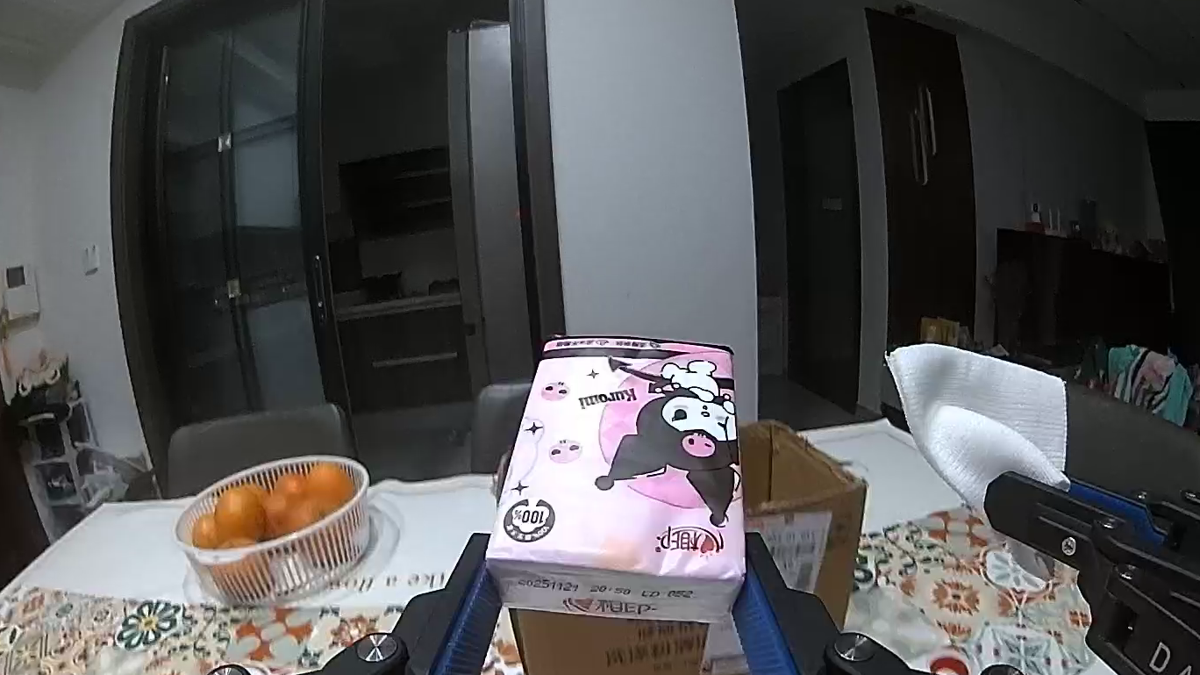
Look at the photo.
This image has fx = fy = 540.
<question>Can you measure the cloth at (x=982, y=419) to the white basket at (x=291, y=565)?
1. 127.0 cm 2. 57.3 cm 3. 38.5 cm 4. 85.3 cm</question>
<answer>2.</answer>
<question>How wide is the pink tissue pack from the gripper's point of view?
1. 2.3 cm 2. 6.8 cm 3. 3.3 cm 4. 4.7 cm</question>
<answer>4.</answer>
